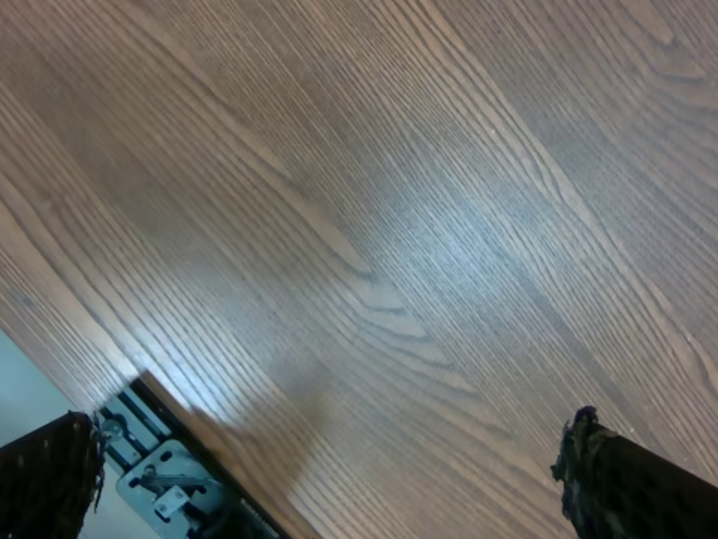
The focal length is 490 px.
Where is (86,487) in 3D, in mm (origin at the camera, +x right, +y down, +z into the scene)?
(-52, 42, 90)

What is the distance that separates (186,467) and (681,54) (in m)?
0.495

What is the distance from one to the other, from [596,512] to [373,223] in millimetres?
306

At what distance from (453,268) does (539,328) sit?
8.6cm

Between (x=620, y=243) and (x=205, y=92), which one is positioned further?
(x=620, y=243)

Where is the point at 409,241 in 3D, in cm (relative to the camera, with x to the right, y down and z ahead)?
(3.9, -2.2, 38.5)

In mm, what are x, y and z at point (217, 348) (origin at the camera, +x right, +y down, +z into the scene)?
(-116, 64, 393)

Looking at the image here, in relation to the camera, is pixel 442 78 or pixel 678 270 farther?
pixel 678 270

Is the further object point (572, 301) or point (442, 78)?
point (572, 301)

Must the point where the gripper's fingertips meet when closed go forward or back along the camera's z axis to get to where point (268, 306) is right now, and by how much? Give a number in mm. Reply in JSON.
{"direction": "forward", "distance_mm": 294}

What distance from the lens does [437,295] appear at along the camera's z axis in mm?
392

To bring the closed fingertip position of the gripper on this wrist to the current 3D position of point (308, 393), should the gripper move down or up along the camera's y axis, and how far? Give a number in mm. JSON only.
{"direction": "down", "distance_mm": 68}

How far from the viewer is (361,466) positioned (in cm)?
41.3

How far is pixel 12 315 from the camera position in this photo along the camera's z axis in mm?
383

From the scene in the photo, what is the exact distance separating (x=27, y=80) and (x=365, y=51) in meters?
0.260

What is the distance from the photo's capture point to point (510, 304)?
0.395m

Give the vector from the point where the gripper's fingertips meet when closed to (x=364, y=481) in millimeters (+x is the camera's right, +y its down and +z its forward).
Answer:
(10, 147, 320)

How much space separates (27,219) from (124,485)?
0.227 metres

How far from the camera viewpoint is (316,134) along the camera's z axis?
37.1cm

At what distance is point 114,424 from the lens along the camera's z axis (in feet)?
1.267

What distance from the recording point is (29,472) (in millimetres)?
73

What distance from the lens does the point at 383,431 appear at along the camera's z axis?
1.341 ft

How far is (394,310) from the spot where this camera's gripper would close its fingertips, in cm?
30.0

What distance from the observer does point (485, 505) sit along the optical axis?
0.421 m

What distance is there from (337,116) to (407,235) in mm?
106
